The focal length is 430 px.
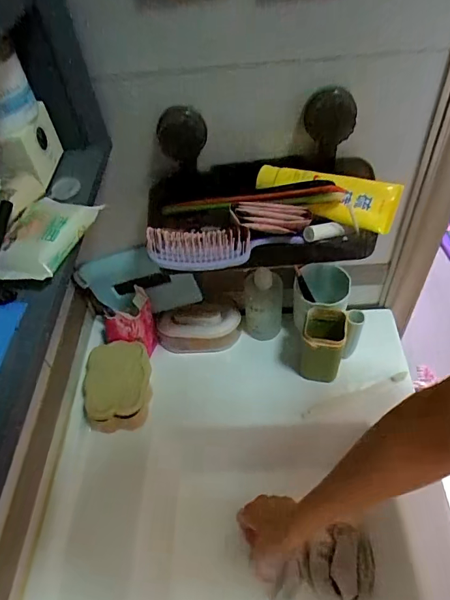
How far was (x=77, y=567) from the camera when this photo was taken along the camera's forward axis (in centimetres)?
58.4

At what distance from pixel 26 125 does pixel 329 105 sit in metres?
0.284

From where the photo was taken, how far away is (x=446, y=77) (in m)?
0.427

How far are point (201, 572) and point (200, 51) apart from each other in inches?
26.08

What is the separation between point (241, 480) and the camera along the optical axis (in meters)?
0.651

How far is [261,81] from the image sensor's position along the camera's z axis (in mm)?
459

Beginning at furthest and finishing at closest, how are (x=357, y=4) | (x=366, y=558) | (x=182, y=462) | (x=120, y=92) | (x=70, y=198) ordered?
1. (x=182, y=462)
2. (x=366, y=558)
3. (x=120, y=92)
4. (x=70, y=198)
5. (x=357, y=4)

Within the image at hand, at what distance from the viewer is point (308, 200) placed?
0.455 metres

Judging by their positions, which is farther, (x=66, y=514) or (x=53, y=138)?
(x=66, y=514)

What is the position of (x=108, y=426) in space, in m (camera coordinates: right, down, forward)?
(-0.169, 0.184, 0.620)

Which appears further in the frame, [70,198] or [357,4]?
[70,198]

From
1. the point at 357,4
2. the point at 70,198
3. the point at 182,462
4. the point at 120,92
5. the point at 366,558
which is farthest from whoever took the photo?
the point at 182,462

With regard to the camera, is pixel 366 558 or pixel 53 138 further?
pixel 366 558

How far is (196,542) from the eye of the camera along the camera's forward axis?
2.082 feet

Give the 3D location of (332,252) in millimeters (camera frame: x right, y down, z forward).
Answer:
(122, -54, 484)

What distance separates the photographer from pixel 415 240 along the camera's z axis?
612 mm

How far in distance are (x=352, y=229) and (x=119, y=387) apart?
363 mm

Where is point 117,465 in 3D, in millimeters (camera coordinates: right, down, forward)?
(-157, 243, 626)

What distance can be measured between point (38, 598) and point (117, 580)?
101 mm

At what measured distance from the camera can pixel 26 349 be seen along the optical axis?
0.941 ft

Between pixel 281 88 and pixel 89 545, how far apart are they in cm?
64.4

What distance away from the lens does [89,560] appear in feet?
1.942

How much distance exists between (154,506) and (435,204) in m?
0.581
